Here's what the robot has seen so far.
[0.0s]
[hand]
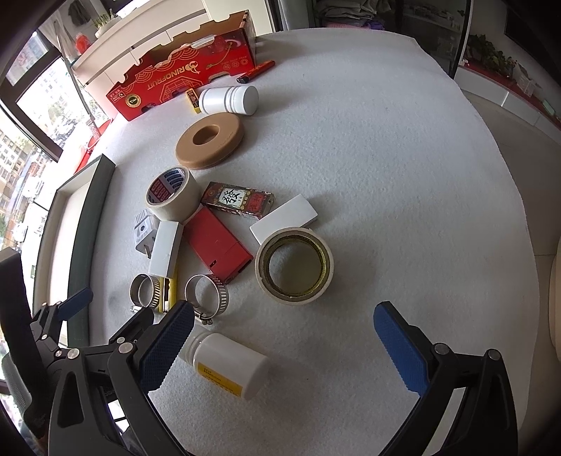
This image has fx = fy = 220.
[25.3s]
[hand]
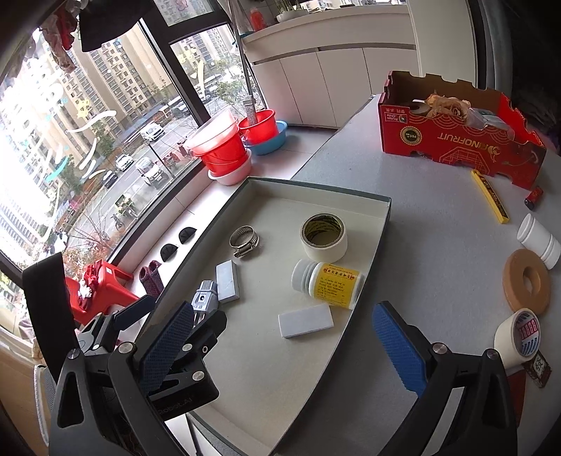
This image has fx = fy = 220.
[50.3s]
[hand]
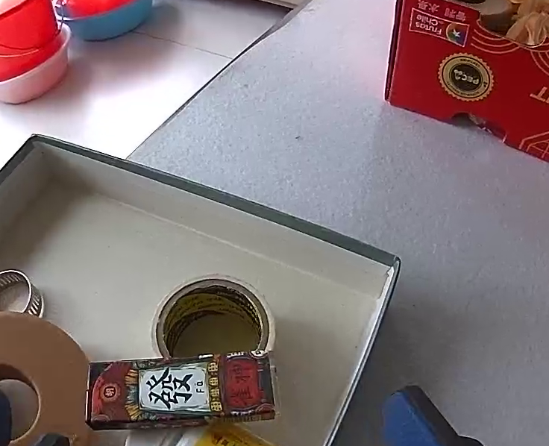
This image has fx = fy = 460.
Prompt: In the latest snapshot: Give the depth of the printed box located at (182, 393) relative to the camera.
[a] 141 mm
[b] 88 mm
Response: [a] 141 mm

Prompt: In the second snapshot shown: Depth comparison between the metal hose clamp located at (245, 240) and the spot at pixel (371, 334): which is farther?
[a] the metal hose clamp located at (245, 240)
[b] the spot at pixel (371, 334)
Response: [a] the metal hose clamp located at (245, 240)

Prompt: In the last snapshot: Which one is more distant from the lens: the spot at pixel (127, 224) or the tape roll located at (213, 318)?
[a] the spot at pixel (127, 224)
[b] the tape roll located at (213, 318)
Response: [a] the spot at pixel (127, 224)

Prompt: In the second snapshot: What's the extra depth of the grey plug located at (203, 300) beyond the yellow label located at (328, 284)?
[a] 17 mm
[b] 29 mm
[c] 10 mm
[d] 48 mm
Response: [d] 48 mm

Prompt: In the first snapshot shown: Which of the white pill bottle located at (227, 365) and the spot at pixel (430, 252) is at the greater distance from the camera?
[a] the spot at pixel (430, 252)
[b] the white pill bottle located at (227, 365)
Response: [a] the spot at pixel (430, 252)

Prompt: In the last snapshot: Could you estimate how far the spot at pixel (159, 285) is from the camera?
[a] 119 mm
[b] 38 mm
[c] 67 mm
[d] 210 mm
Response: [d] 210 mm

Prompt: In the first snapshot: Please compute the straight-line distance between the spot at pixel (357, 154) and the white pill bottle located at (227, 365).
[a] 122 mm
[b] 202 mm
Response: [b] 202 mm

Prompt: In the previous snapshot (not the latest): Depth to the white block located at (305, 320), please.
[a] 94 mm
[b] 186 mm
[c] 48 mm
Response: [b] 186 mm

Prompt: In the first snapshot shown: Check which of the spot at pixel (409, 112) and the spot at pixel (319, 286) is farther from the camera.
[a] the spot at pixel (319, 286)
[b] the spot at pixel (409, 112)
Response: [b] the spot at pixel (409, 112)

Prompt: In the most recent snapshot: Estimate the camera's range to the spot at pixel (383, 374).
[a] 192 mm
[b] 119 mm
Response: [a] 192 mm

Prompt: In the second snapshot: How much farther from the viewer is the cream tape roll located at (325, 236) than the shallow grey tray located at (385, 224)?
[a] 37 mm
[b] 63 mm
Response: [a] 37 mm

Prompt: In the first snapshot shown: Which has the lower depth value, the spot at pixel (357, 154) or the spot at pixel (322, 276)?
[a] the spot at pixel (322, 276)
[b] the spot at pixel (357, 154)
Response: [a] the spot at pixel (322, 276)

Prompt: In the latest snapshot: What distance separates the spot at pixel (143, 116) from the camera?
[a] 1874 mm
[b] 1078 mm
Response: [b] 1078 mm

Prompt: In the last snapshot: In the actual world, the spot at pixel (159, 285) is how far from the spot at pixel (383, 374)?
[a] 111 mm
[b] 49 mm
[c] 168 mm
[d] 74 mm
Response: [a] 111 mm

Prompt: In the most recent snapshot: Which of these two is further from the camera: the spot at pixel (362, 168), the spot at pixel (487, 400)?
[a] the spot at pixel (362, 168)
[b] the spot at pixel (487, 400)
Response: [a] the spot at pixel (362, 168)

